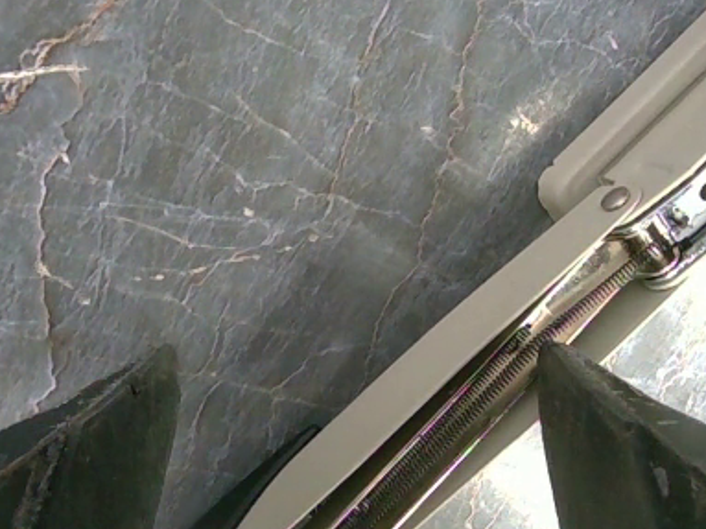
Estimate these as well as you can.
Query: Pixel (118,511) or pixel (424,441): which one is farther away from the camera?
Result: pixel (424,441)
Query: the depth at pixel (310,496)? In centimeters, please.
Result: about 14.0 cm
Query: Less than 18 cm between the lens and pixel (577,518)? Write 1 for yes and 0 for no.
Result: 1
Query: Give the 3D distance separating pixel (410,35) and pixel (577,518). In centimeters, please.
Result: about 9.6 cm
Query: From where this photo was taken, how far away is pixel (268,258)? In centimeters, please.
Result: about 15.2 cm
